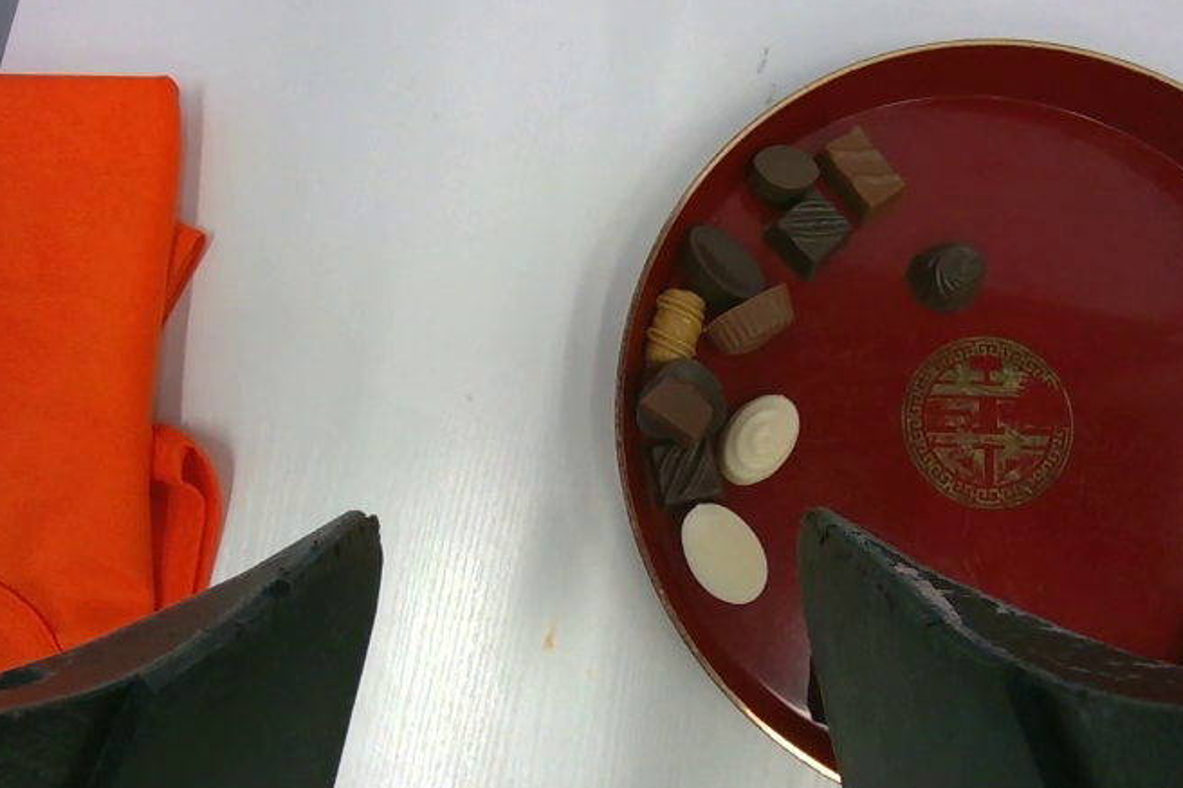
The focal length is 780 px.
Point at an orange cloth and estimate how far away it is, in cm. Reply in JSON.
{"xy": [24, 511], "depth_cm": 29.4}
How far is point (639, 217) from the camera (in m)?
0.328
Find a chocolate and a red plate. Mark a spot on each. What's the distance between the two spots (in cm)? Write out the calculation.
Chocolate: at (810, 235), depth ≈ 30.9 cm
Red plate: at (1127, 502), depth ≈ 31.0 cm
Offset across the image ≈ 16.7 cm
Depth offset = 31.0 - 30.9 = 0.1 cm
Total distance = √(offset across the image² + depth offset²) = √(16.7² + 0.1²) = 16.7 cm
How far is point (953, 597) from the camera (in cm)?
9.9
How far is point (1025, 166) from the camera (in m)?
0.326
